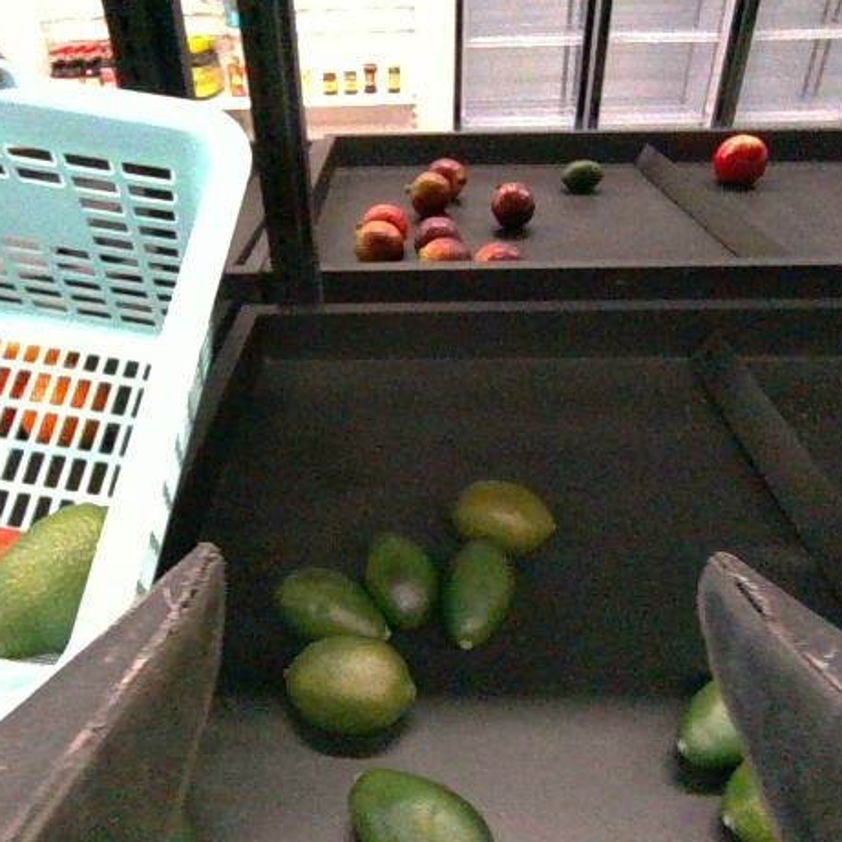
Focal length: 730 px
how far is the basket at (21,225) away from the gripper tips
Answer in millimetres. Digits only.
416
What's the camera depth reading for the fruit at (349,685) (millimetres)? Digits only.
500
How far must the arm move sideways so the gripper is aligned with the fruit at (349,685) (millimetres)? Digits only. Positive means right.
-44
